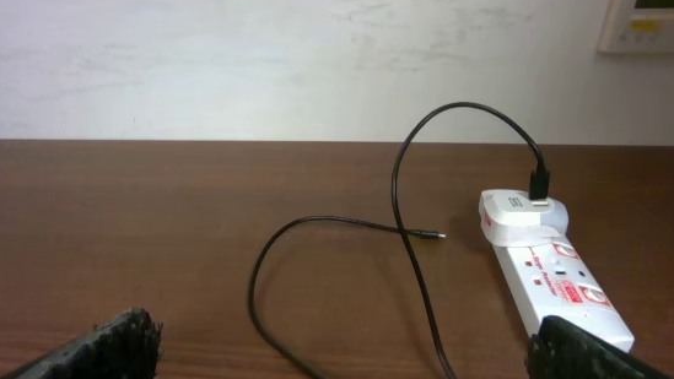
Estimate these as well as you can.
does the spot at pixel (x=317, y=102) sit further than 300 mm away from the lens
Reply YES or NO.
YES
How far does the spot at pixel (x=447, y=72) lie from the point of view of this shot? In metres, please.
around 0.565 m
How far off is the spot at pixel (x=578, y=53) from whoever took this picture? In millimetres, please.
around 538 mm
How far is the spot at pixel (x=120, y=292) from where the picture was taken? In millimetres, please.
around 351 mm
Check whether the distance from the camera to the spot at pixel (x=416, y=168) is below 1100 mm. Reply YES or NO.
YES
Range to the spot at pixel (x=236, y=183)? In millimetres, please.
around 519 mm
